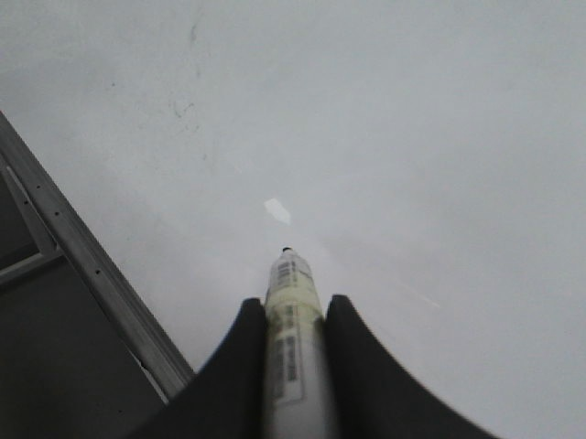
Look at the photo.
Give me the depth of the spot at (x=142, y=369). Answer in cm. 26.0 cm
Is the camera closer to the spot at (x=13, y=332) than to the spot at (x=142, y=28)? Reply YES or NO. NO
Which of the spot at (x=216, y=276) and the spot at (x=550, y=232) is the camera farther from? the spot at (x=216, y=276)
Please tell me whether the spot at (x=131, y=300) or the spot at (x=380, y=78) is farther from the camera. the spot at (x=131, y=300)
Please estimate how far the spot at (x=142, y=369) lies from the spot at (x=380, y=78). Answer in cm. 20.9 cm
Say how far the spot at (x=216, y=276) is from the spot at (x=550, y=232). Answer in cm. 16.7 cm
